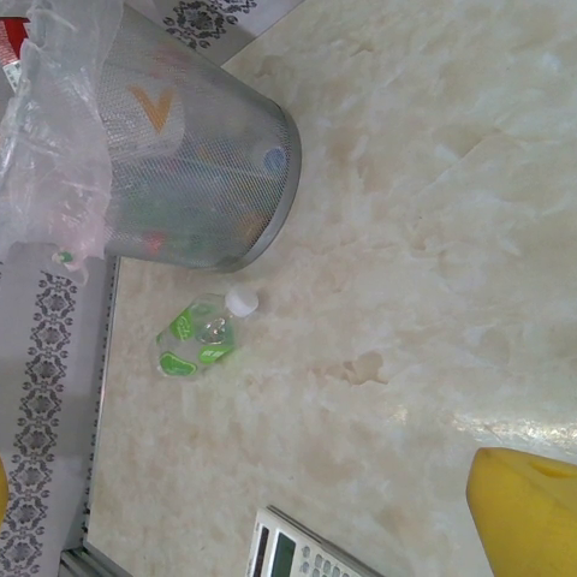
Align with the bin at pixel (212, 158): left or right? left
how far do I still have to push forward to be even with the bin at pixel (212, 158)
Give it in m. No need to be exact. about 0.38 metres
